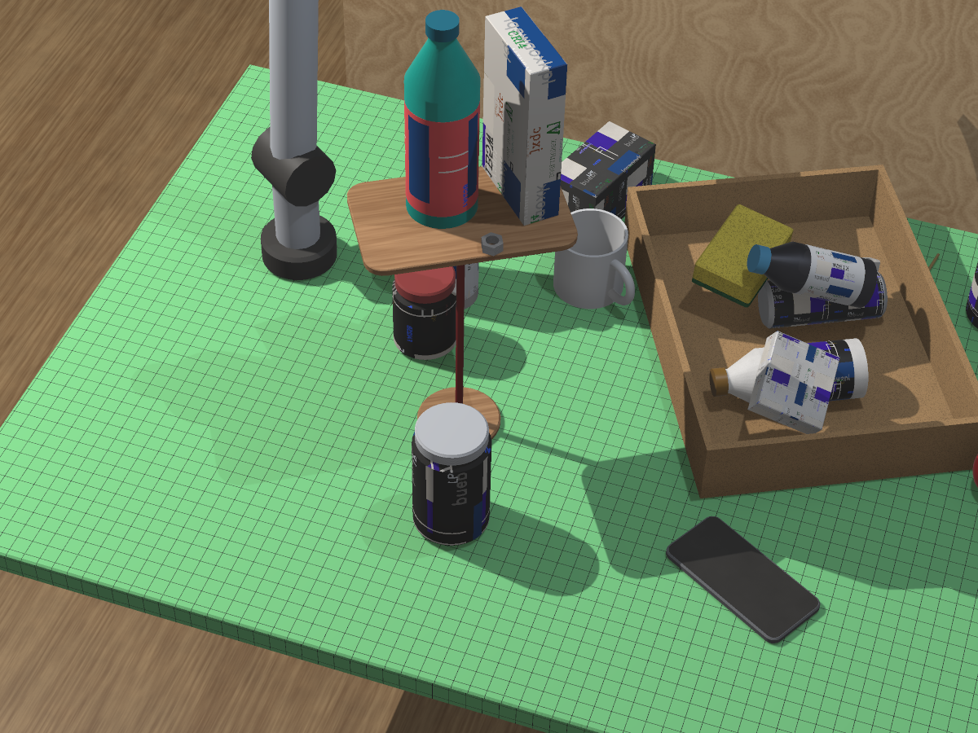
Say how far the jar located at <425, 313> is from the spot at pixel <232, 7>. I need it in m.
The vector from the jar located at <425, 313> to the spot at pixel <232, 7> has a length of 1.79 metres.
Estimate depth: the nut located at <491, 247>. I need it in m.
The nut located at <491, 247> has a depth from the camera of 1.87 metres.
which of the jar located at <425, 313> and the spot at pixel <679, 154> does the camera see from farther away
In this photo, of the jar located at <425, 313> and the spot at pixel <679, 154>, the more distant one is the spot at pixel <679, 154>.
